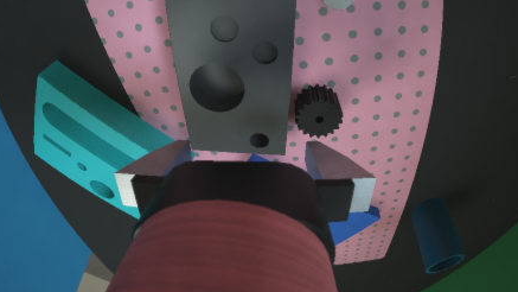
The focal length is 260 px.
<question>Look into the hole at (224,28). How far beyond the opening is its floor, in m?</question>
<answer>0.003</answer>
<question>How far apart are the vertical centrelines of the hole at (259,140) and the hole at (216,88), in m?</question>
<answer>0.050</answer>
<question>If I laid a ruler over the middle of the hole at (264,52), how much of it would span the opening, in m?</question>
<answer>0.015</answer>
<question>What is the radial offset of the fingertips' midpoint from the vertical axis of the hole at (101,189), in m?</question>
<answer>0.191</answer>
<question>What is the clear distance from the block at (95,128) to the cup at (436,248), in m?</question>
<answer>0.256</answer>
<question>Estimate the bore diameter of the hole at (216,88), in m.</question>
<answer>0.036</answer>
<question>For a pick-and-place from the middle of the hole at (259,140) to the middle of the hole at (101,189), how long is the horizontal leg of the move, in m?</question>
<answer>0.187</answer>
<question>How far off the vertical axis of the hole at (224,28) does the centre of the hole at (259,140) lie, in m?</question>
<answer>0.084</answer>
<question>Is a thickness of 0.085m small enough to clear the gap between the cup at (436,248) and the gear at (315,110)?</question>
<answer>yes</answer>
